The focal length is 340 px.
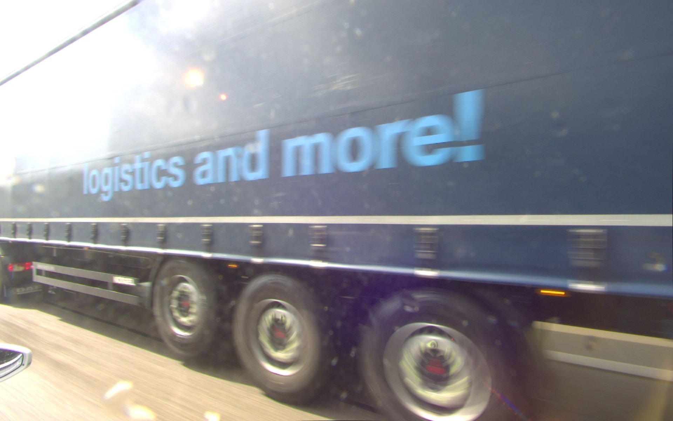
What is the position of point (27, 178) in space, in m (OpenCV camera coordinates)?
(-4.99, -0.60, 5.54)

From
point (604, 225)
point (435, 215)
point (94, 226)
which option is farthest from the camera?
point (94, 226)

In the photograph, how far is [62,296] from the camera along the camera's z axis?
6.65m

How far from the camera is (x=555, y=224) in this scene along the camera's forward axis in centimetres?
169

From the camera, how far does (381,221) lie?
2.16m

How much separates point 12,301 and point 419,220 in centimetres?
765

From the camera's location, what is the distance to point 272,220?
2.66m

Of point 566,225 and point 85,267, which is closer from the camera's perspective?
point 566,225

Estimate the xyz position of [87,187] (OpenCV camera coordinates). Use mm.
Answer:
(-3275, -371, 4520)

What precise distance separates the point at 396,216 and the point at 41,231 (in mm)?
5866

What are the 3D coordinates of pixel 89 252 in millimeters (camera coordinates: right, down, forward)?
(-4166, 581, 5792)

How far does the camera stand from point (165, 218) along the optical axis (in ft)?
11.6

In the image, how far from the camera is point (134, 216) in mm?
3843

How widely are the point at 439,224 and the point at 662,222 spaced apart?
961mm

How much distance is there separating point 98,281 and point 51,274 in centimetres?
224

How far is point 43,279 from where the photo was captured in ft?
18.3

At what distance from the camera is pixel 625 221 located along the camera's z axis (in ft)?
5.08

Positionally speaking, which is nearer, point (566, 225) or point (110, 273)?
point (566, 225)

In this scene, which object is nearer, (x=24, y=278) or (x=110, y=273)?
(x=110, y=273)

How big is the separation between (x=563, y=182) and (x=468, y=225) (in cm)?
50

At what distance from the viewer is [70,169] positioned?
468 centimetres

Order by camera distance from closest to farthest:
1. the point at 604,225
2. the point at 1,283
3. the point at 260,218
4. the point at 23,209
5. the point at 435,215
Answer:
the point at 604,225, the point at 435,215, the point at 260,218, the point at 23,209, the point at 1,283

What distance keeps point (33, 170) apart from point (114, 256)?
1.96 meters
